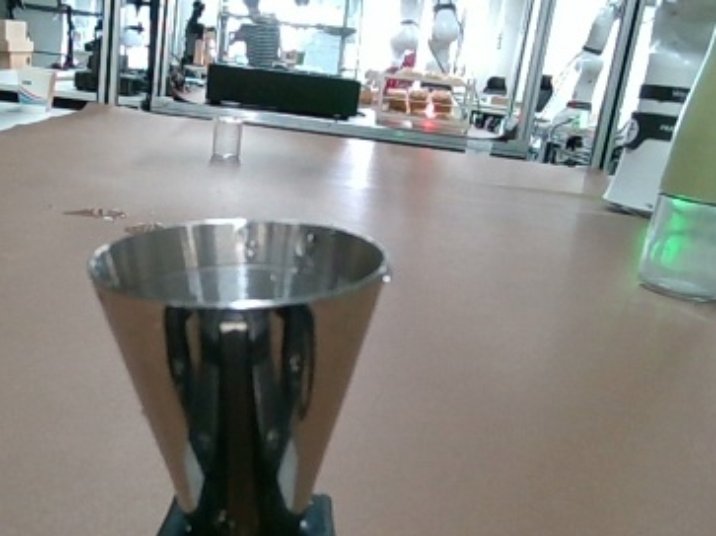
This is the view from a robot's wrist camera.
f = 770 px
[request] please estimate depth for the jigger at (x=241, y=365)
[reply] roughly 10.7 cm
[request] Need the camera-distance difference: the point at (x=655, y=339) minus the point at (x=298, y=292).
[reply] roughly 40.7 cm
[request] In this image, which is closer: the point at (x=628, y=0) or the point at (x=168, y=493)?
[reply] the point at (x=168, y=493)
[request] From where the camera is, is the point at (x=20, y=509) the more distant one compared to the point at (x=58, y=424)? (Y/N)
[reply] N
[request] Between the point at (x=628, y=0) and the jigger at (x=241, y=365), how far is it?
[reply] roughly 191.4 cm
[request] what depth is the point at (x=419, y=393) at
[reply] roughly 39.2 cm
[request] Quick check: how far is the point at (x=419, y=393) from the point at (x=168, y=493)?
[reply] roughly 16.0 cm
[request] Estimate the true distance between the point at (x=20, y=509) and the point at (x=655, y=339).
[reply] roughly 44.2 cm
